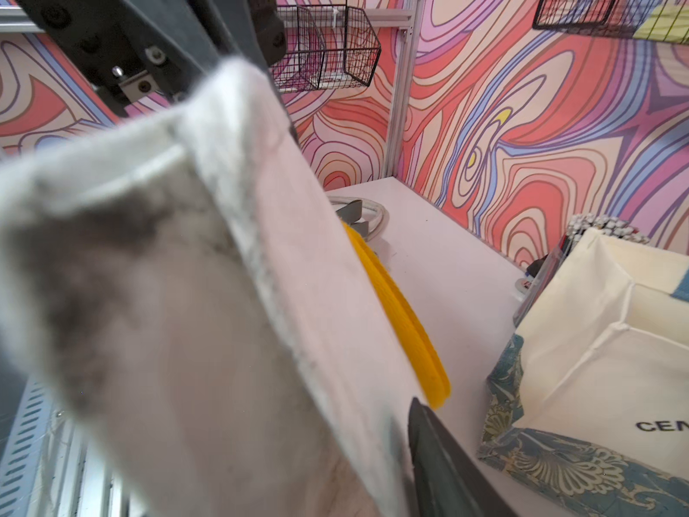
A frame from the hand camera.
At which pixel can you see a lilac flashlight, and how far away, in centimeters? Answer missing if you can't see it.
missing
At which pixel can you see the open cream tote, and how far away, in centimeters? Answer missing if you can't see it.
column 630, row 372, 21.3 centimeters
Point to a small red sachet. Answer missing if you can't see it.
missing
